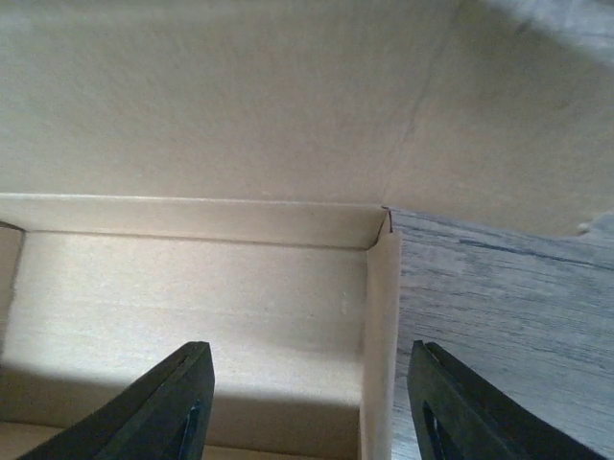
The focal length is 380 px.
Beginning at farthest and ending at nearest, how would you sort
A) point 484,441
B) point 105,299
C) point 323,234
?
1. point 105,299
2. point 323,234
3. point 484,441

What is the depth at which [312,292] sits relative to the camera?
170 mm

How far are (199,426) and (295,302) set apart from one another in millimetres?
86

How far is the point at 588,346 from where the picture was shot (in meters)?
0.154

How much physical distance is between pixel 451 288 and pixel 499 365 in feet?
0.120

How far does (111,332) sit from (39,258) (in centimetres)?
5.5

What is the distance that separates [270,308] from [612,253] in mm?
151

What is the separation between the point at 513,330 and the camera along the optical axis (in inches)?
6.24

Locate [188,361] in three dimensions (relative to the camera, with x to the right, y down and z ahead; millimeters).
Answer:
(-26, 29, 82)

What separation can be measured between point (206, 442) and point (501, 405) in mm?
141

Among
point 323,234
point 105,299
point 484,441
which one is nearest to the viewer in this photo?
point 484,441

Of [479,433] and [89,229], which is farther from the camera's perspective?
[89,229]

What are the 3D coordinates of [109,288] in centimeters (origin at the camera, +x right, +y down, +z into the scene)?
(-9.5, 2.9, 18.0)

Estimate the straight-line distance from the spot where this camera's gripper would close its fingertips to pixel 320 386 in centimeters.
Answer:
7.5

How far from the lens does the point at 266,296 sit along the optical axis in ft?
0.564

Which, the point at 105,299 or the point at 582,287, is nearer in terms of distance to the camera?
the point at 582,287

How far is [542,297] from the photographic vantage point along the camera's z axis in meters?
0.160

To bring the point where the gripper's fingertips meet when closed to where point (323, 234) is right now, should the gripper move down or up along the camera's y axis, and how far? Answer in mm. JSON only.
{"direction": "up", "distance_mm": 33}

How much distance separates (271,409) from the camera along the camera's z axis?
16.3 cm

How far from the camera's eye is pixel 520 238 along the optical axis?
0.542ft

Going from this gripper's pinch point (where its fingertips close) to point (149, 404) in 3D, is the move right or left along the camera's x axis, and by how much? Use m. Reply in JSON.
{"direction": "left", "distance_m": 0.029}

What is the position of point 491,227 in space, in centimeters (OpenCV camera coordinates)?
(8.4, -0.1, 16.7)

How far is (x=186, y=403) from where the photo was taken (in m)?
0.081

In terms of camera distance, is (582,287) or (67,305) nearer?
(582,287)

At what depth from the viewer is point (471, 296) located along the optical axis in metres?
0.163

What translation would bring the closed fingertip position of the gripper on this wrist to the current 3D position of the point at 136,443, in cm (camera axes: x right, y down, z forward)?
(-2.9, 0.0, -3.5)
